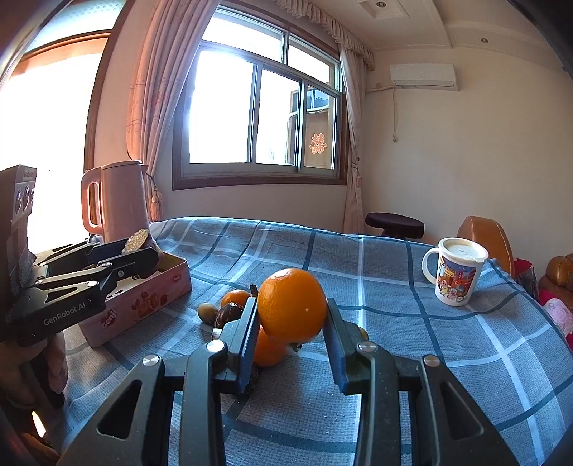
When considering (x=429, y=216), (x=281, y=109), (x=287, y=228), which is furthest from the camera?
(x=429, y=216)

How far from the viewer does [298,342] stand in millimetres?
95

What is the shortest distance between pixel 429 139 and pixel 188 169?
229.2 cm

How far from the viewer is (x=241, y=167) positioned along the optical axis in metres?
1.476

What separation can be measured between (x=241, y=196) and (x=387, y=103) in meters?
2.040

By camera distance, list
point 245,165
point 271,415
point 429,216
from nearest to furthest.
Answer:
point 271,415, point 245,165, point 429,216

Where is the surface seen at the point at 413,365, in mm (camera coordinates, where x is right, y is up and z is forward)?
(46, -44, 63)

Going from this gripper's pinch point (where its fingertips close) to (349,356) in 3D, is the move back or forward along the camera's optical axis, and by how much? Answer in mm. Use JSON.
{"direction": "back", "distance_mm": 60}

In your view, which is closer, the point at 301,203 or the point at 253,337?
the point at 253,337

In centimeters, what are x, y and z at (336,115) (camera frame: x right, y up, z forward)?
(50.9, 142.3, 203.4)

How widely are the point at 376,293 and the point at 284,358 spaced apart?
0.204 m

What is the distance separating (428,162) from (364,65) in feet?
4.688

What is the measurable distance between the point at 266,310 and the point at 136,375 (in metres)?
0.064

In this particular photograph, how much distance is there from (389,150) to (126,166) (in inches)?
98.42

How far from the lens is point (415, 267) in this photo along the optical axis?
0.381 meters

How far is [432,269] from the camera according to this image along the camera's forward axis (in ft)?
1.171

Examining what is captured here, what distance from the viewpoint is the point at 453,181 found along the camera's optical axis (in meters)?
1.714

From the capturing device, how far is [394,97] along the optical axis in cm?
188.6

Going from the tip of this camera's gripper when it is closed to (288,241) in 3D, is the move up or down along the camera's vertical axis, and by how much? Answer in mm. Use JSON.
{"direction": "up", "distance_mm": 48}

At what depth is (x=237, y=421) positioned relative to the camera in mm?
131

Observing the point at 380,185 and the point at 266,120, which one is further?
the point at 380,185

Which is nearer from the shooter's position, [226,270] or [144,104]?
[226,270]

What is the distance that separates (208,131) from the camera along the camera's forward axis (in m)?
1.250

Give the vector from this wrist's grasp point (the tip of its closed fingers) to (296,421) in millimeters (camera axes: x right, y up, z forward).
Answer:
(5, -104, 7)

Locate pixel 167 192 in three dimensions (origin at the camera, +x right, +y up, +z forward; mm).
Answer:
(-695, 314, 1098)

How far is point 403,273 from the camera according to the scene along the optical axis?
14.99 inches

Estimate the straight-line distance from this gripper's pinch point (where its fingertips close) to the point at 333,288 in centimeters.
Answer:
24.0
